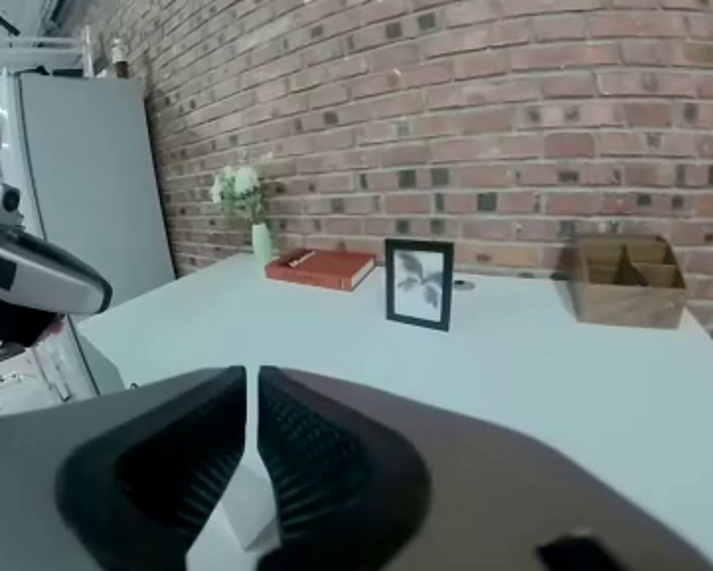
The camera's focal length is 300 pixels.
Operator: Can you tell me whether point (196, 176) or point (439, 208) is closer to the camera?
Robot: Point (439, 208).
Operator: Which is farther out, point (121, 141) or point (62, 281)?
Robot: Point (121, 141).
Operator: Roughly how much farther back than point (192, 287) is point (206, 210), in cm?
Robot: 27.7 cm.
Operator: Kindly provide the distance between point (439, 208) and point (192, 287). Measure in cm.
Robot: 66.0 cm.
